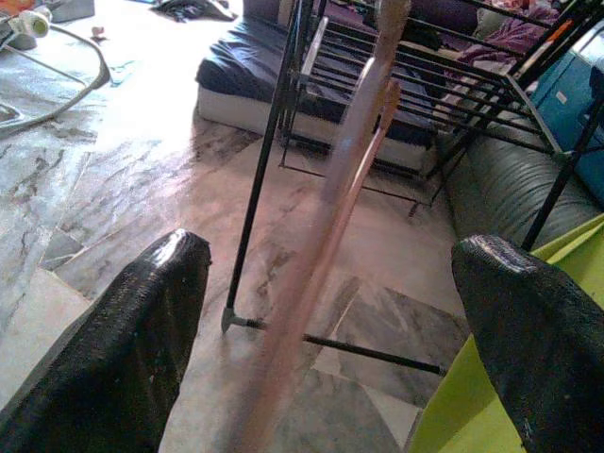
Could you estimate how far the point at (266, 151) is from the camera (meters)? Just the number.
0.70

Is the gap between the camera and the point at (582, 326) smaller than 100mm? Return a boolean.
True

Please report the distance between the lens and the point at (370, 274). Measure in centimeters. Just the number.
107

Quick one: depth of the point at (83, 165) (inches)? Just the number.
43

